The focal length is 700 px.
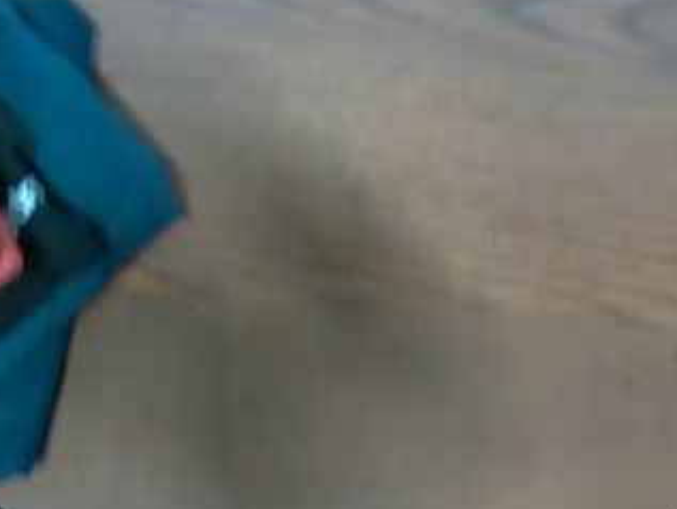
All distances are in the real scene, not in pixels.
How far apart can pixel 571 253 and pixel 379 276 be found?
122mm

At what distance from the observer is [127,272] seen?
1.267ft

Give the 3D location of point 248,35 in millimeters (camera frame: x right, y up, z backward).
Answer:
(-60, 147, -477)

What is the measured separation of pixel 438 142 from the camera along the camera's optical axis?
452 millimetres

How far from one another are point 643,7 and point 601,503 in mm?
377

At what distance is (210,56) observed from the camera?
0.47 meters

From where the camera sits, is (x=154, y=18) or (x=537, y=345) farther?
(x=154, y=18)

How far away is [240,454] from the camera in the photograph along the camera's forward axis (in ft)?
1.14

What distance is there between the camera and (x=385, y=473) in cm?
35.0

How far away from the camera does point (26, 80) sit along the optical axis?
1.126 ft

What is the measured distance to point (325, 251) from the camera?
0.41 meters

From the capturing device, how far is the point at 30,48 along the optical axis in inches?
13.81

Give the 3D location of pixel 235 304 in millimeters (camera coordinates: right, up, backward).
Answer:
(-57, -28, -385)

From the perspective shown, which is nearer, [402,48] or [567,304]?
[567,304]

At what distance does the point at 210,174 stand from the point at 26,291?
0.14 meters

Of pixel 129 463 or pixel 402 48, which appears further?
pixel 402 48

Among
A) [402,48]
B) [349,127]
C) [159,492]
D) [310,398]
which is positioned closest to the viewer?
[159,492]

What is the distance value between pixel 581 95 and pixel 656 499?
0.27 metres

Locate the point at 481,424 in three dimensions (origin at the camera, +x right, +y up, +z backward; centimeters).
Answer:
(7.7, -9.1, -36.7)

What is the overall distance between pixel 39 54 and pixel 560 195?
1.019 ft

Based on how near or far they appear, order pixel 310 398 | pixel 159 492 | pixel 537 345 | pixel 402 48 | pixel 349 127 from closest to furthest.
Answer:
pixel 159 492 < pixel 310 398 < pixel 537 345 < pixel 349 127 < pixel 402 48

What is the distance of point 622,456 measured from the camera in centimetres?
36.7

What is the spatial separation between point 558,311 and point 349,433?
0.14m
